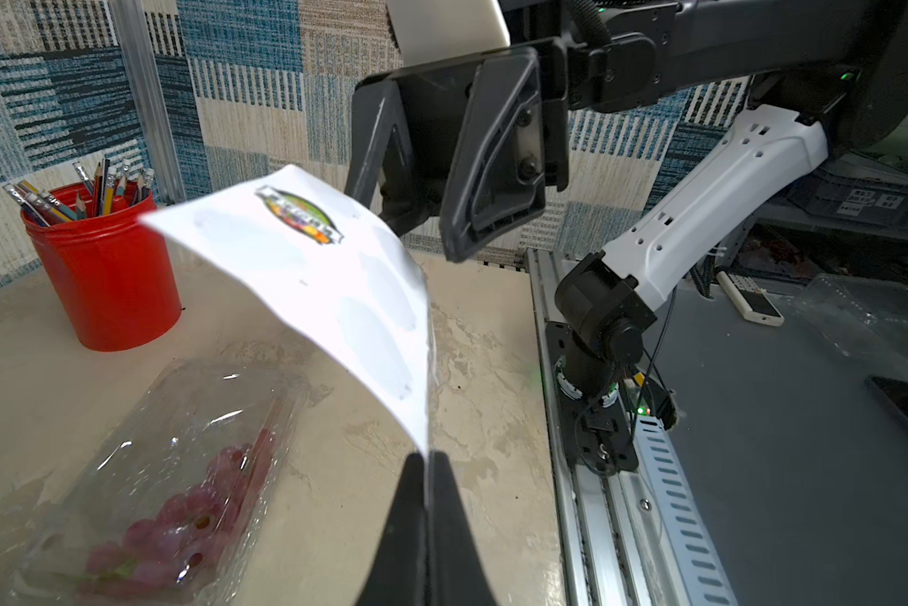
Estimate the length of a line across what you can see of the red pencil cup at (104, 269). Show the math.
Real span: about 15.1 cm
Edge pixels: (90, 217), (125, 349)
Apparent span = sqrt((125 - 90)^2 + (349 - 217)^2) = 137 px
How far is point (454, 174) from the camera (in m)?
0.134
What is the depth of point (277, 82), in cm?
66.6
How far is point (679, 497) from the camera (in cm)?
36.6
